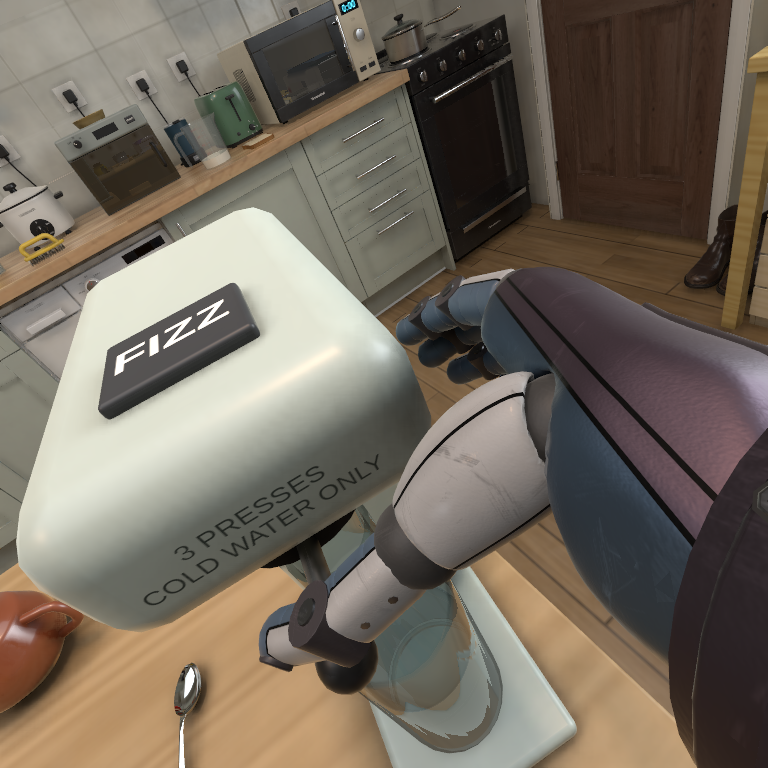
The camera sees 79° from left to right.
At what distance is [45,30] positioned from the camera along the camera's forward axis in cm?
166.7

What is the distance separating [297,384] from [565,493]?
2.91 inches

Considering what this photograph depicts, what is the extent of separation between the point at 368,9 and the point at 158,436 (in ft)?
9.055

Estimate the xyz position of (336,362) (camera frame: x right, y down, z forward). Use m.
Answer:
(-0.012, -0.006, 0.121)

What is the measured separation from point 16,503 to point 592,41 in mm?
2762

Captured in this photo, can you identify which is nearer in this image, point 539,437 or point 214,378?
point 539,437

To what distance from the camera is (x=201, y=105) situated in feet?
5.900

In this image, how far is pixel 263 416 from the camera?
0.387ft

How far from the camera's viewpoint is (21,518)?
0.385 ft

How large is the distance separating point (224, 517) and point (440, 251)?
2386 mm

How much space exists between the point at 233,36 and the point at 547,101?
4.539 ft

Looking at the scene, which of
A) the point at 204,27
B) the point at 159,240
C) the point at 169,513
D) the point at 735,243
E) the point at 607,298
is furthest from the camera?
the point at 204,27

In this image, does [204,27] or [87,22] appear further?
[204,27]

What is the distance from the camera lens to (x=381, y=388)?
124mm

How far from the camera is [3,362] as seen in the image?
1.513 meters

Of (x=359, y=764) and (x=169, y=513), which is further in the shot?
(x=359, y=764)

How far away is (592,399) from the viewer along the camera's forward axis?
6.4cm

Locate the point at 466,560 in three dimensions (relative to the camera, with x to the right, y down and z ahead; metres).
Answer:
(0.015, 0.033, 0.086)

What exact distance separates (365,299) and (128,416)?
6.810ft

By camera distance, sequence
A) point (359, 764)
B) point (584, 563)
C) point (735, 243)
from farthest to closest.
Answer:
1. point (735, 243)
2. point (359, 764)
3. point (584, 563)

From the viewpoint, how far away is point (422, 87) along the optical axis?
1.885 m

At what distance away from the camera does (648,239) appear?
2007 mm

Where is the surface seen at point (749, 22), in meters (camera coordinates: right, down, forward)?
(1.071, -1.060, 1.357)
